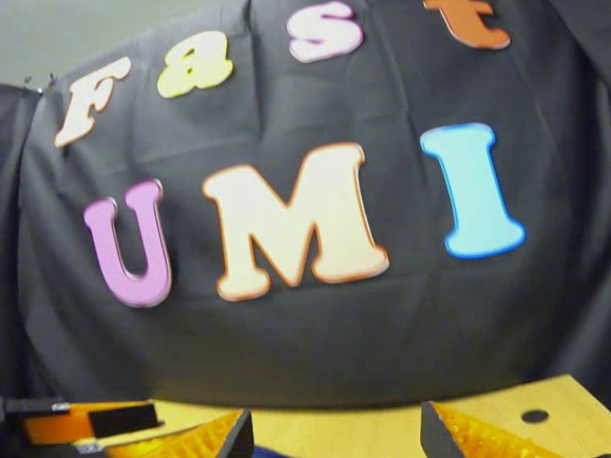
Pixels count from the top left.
the spot at pixel (586, 144) camera range - 63.2 cm
range to the spot at pixel (247, 135) - 81.9 cm
est. distance the spot at pixel (586, 144) to the spot at pixel (234, 182) - 91.8 cm
greater camera distance (the spot at pixel (466, 282), the spot at pixel (234, 182)) - The spot at pixel (234, 182)
the spot at pixel (437, 84) camera depth - 72.3 cm
